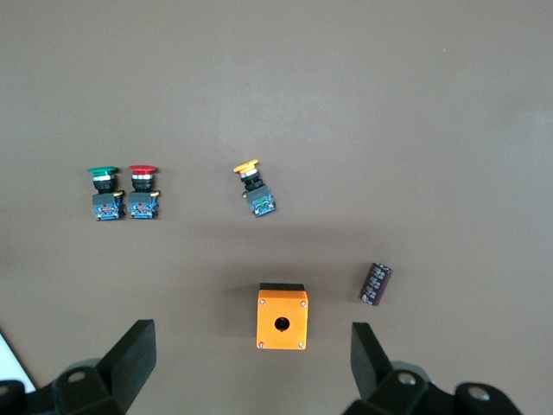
Do you know how far the fingertips are from the orange box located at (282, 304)?
12.7 inches
